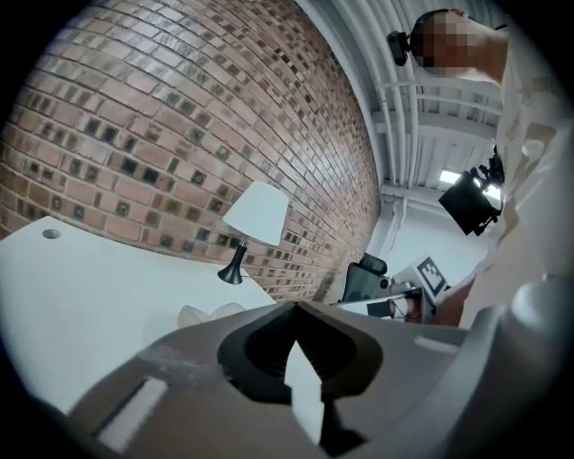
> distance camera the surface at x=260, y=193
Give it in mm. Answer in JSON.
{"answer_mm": 406}
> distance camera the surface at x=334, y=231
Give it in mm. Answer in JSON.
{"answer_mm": 1187}
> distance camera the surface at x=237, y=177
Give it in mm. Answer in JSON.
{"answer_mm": 480}
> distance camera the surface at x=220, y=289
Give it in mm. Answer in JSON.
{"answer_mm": 379}
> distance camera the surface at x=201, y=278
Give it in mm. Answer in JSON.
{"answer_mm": 376}
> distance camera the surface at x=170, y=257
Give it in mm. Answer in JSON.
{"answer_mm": 374}
